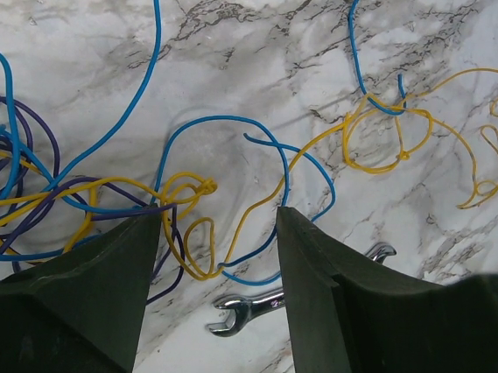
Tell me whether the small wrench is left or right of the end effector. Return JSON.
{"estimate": "right"}
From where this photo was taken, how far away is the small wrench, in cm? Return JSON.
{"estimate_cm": 20}
